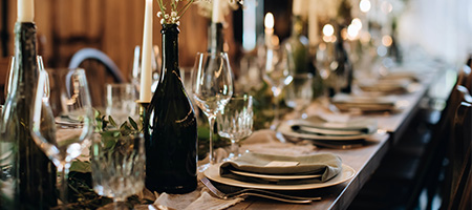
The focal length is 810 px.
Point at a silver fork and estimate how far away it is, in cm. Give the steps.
Location: (257, 194)
Endpoints: (200, 181), (319, 200)
Span in pixels = sqrt((319 - 200)**2 + (200 - 181)**2) = 121 px
True span ~ 20.1 cm
Depth = focal length * true span / span in pixels = 810 * 20.1 / 121 = 134.6 cm
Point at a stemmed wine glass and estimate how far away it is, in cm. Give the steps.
Location: (212, 88)
Endpoints: (206, 168), (212, 54)
Span in pixels = sqrt((212 - 206)**2 + (168 - 54)**2) = 114 px
True span ~ 21.7 cm
Depth = focal length * true span / span in pixels = 810 * 21.7 / 114 = 154.2 cm
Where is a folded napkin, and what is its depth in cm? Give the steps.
Location: (282, 168)
Endpoints: (220, 168), (341, 167)
Span in pixels = sqrt((341 - 220)**2 + (168 - 167)**2) = 121 px
True span ~ 21.3 cm
Depth = focal length * true span / span in pixels = 810 * 21.3 / 121 = 142.6 cm
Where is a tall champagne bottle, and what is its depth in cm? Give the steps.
Location: (171, 127)
Endpoints: (169, 24), (171, 192)
Span in pixels = sqrt((171 - 169)**2 + (192 - 24)**2) = 168 px
True span ~ 28.8 cm
Depth = focal length * true span / span in pixels = 810 * 28.8 / 168 = 138.9 cm
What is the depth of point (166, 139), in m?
1.383
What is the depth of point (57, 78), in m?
1.379
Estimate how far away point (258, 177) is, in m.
1.403
